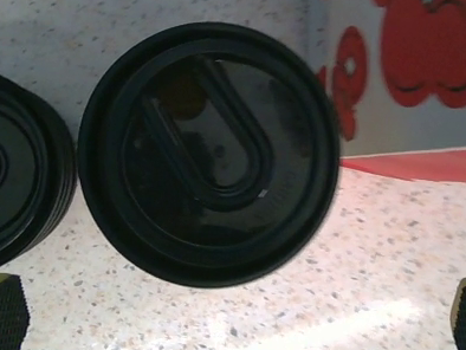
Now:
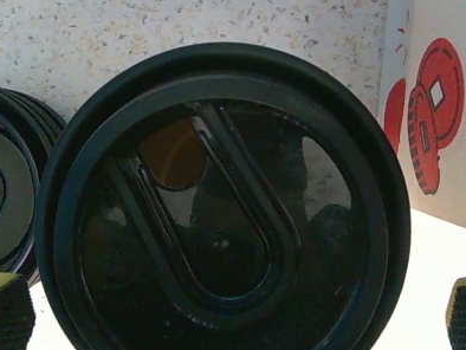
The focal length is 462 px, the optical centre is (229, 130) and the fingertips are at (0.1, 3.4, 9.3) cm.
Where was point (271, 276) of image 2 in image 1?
[254, 172]
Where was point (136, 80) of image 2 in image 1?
[152, 46]
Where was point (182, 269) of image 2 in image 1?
[193, 170]
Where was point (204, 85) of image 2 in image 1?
[204, 44]
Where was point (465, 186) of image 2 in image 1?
[372, 123]
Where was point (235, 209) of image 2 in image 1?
[228, 129]
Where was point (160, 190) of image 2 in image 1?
[174, 120]
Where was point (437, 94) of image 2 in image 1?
[350, 66]
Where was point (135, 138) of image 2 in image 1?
[157, 84]
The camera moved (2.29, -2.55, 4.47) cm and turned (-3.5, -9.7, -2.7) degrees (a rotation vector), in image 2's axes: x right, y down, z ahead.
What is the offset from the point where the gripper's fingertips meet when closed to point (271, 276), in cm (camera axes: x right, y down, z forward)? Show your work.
In image 1: (254, 172)
Lens distortion: small
Corrected for the turn = (254, 172) rotated by (3.5, 9.7, 2.7) degrees = (332, 147)
Shift in y = 147 − 276 = -129 px
Pixels from centre = 147 − 130 = 17 px
Depth = (focal length × move down − pixels from centre × move ahead) / shift = (462 × (-2.55) − 17 × 4.47) / (-129) = (-1178.1 − 75.99) / (-129) = -1254.09 / (-129) = 9.7 cm
Right of the camera = (x − centre x) × depth / focal length = (271 − 229) × 9.7 / 462 = 0.9 cm
Down from the camera = (y − centre y) × depth / focal length = (276 − 130) × 9.7 / 462 = 3.1 cm
Offset = (right, down, depth) − fingertips = (0.9, 3.1, 9.7) − (0.1, 3.4, 9.3) = (0.8, -0.3, 0.4) cm
Would closing now pinch that exact spot? maybe
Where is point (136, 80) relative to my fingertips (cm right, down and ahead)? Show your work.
In image 1: (152, 46)
Lens distortion: small
Corrected for the turn = (152, 46) rotated by (3.5, 9.7, 2.7) degrees = (235, 16)
Shift in x = 235 − 136 = 99 px
Pixels from centre = 235 − 229 = 6 px
Depth = (focal length × move right − pixels from centre × move ahead) / shift = (462 × 2.29 − 6 × 4.47) / 99 = (1057.98 − 26.82) / 99 = 1031.16 / 99 = 10.4 cm
Right of the camera = (x − centre x) × depth / focal length = (136 − 229) × 10.4 / 462 = -2.1 cm
Down from the camera = (y − centre y) × depth / focal length = (80 − 130) × 10.4 / 462 = -1.1 cm
Offset = (right, down, depth) − fingertips = (-2.1, -1.1, 10.4) − (0.1, 3.4, 9.3) = (-2.2, -4.5, 1.1) cm
Would closing now pinch that exact spot? no
